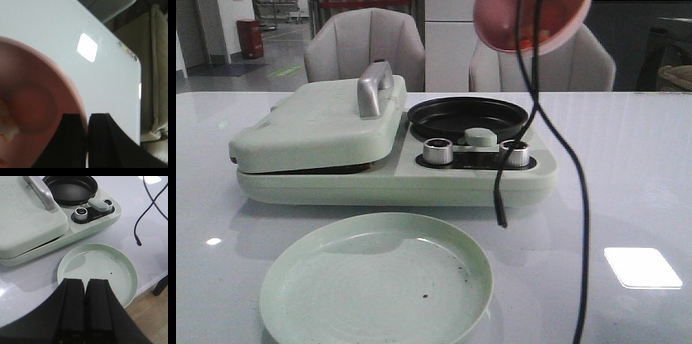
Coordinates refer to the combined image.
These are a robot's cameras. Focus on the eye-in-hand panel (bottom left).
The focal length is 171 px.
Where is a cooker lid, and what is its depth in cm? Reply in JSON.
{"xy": [15, 207], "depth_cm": 38.4}
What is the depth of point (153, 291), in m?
1.305
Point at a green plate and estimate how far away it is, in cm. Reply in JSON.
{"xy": [127, 281], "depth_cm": 40.7}
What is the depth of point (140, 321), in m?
1.157
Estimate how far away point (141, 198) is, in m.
0.634
